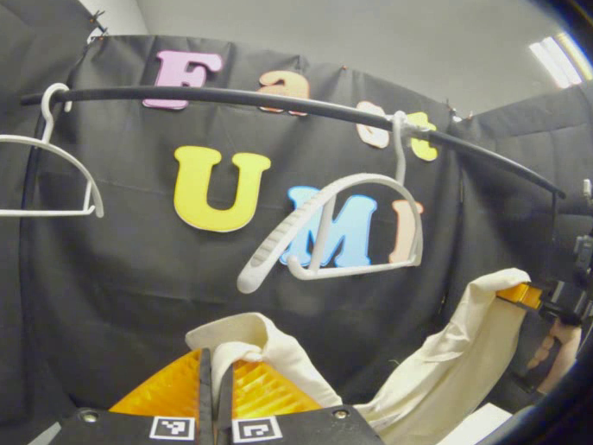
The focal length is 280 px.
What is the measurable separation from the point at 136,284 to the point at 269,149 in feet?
1.677

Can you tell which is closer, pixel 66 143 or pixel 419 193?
pixel 66 143

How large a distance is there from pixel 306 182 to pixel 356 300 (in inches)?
14.26

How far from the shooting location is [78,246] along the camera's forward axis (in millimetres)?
517

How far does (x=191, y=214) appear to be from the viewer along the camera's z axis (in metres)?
0.619

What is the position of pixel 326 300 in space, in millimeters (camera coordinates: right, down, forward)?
(86, 220, 679)

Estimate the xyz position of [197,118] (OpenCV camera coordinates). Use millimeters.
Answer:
(-235, -298, 613)

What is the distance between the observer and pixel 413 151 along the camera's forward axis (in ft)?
2.341

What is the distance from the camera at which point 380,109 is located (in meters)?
0.695

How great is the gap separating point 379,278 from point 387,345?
25.4 centimetres

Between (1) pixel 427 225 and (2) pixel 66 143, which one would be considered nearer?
(2) pixel 66 143

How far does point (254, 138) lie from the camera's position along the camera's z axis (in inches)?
26.19

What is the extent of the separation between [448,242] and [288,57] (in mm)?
770

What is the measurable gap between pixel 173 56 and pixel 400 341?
1.188 m

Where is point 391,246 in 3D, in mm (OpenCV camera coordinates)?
(265, 74, 728)

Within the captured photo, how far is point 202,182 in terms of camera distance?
0.624 meters

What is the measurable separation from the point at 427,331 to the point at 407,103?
0.757 metres

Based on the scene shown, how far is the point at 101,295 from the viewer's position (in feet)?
1.772

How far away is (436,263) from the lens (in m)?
0.720

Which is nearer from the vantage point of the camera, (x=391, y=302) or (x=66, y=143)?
(x=66, y=143)

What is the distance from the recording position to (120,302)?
0.559 m
